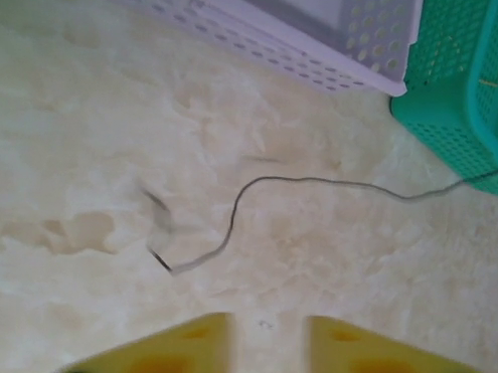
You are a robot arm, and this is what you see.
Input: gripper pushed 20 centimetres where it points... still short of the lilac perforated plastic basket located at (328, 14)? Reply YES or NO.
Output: YES
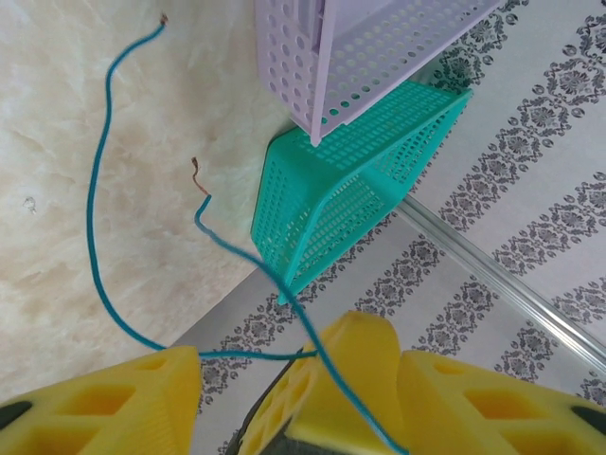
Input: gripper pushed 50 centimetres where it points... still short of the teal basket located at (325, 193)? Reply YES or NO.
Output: NO
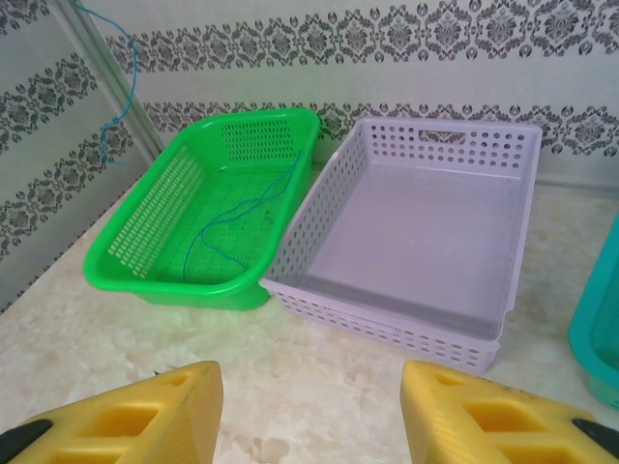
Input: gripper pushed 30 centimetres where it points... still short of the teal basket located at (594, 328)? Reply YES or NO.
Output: NO
